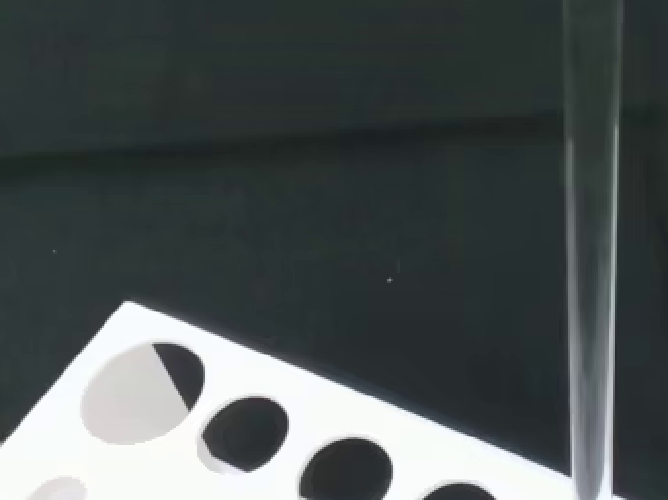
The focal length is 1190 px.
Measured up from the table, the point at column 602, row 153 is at 7.9 inches.
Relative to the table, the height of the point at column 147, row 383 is 2.9 inches.
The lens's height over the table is 13.0 inches.
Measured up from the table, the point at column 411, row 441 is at 3.6 inches.
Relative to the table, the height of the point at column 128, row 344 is 3.5 inches.
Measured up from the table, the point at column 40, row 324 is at 0.0 inches.
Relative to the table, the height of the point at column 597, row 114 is 8.2 inches.
